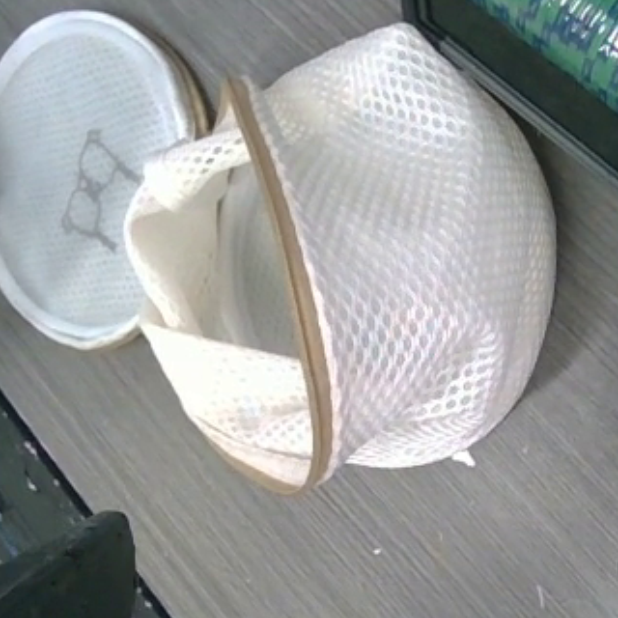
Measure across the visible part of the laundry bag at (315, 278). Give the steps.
Actual span ≈ 15.6 cm
Edge pixels: (147, 338), (547, 196)
Apparent span = √((547 − 147)² + (338 − 196)²) = 424 px
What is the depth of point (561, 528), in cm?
33.7
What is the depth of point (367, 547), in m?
0.381
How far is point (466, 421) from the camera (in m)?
0.290
